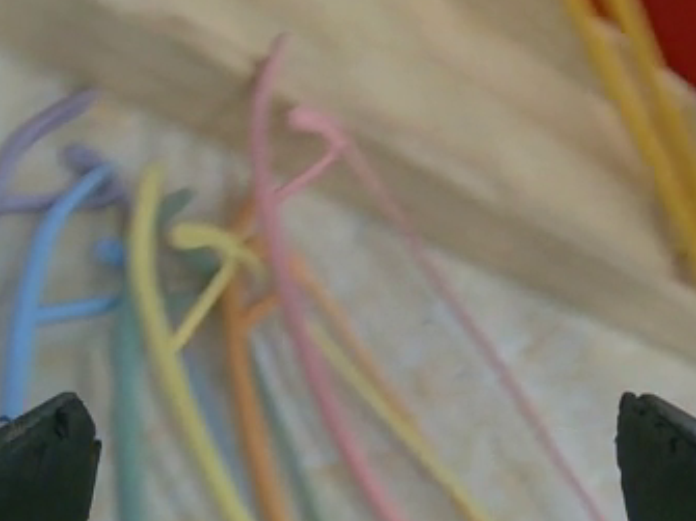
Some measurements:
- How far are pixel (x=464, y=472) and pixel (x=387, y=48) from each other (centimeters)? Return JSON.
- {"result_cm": 26.7}
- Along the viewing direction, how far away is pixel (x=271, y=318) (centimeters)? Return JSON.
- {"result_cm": 41.4}
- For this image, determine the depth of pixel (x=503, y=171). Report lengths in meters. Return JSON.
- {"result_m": 0.595}
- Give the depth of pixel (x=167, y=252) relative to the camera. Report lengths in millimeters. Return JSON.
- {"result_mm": 388}
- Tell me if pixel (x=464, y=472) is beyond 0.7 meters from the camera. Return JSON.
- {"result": false}
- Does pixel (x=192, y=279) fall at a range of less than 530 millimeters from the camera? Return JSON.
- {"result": true}
